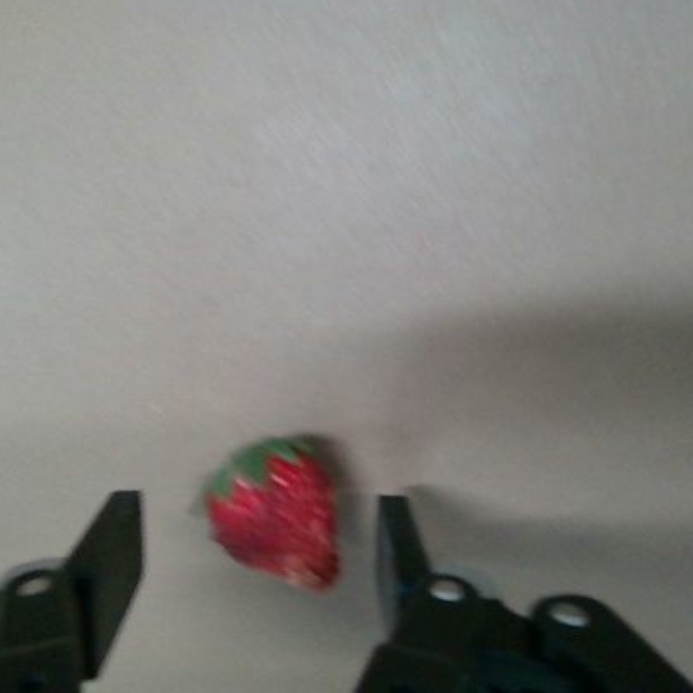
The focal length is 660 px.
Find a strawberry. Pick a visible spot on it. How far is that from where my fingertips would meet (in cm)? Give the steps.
Where the fingertips would meet: at (262, 527), depth ~ 16.4 cm
Strawberry: at (269, 506), depth ~ 16.7 cm
Ahead = object depth - fingertip depth = 16.7 - 16.4 = 0.3 cm
Right of the fingertips ~ 0.2 cm
Down from the fingertips ~ -0.4 cm
Straight-line distance = sqrt(ahead**2 + right**2 + down**2) = sqrt(0.3**2 + 0.2**2 + (-0.4)**2) = 0.5 cm
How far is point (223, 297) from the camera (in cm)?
18.0
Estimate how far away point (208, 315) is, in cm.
18.2
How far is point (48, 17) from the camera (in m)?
0.192
